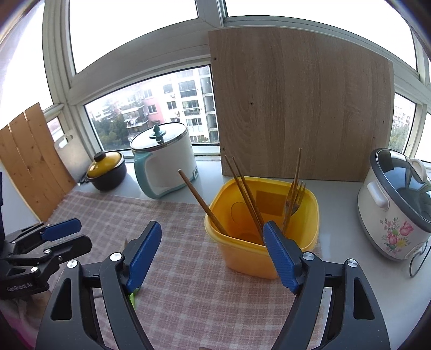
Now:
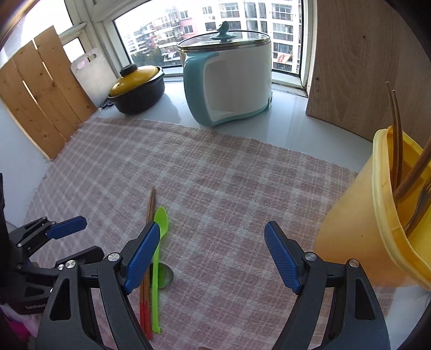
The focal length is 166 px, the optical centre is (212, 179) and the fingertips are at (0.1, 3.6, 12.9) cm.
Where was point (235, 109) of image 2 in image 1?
[170, 184]
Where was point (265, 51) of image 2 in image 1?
[184, 140]
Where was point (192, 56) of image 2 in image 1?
[138, 156]
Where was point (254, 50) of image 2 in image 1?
[176, 143]
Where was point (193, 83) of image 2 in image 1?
[140, 173]
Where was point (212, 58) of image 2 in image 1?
[149, 157]
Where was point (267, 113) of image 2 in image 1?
[195, 181]
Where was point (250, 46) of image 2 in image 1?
[174, 142]
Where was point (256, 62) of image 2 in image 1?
[178, 152]
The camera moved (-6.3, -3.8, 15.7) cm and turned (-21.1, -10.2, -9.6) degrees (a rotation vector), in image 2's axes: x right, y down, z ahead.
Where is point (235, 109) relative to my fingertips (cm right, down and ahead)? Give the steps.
Match in image 1: (170, 184)
Lens distortion: too large to triangulate
Depth ≈ 26.8 cm
Right of the camera ≈ 3.9 cm
Down from the camera ≈ -12.2 cm
From the fingertips = (right, down, depth) − fingertips = (3.9, -12.2, 26.8) − (0.1, 3.6, 12.9) = (3.8, -15.8, 13.9) cm
Is that point where the fingertips would close? no
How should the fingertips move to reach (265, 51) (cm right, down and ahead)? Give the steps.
Match in image 1: (184, 140)
Lens distortion: too large to triangulate
Depth ≈ 19.4 cm
Right of the camera ≈ 8.3 cm
Down from the camera ≈ -20.3 cm
From the fingertips = (right, down, depth) − fingertips = (8.3, -20.3, 19.4) − (0.1, 3.6, 12.9) = (8.2, -23.9, 6.5) cm
Is that point where the fingertips would close? no
